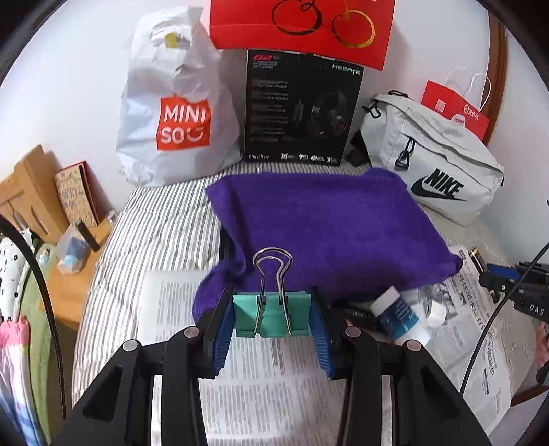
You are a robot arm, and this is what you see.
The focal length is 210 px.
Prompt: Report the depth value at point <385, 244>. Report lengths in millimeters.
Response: roughly 287 mm

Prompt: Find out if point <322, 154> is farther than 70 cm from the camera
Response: no

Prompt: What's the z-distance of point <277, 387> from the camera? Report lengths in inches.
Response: roughly 6.4 in

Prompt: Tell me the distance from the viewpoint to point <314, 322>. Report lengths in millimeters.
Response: roughly 95 mm

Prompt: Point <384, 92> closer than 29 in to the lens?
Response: yes

